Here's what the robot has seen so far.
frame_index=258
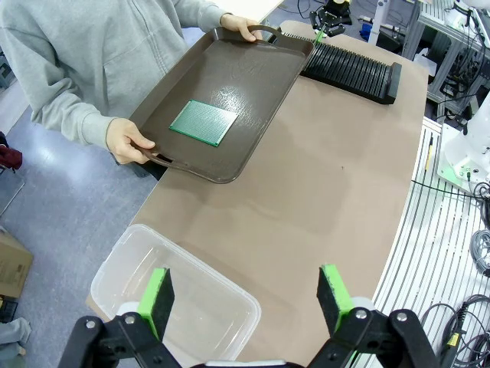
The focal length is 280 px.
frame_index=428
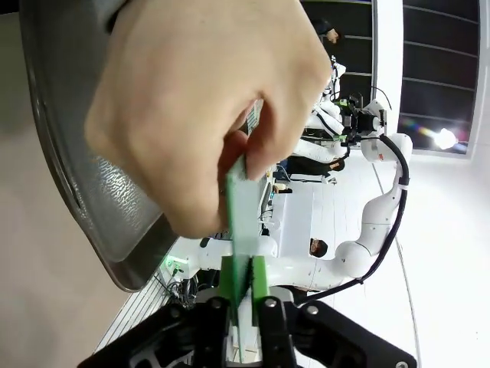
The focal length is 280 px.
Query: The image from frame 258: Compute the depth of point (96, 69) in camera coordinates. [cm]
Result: Approximately 51.9 cm
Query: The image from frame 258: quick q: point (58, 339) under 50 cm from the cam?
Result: No
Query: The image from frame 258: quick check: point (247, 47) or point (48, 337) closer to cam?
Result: Point (247, 47)
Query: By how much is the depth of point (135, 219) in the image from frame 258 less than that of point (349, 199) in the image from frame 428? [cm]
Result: 297.4 cm
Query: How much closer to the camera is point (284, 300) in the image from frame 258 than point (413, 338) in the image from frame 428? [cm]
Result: 141.4 cm
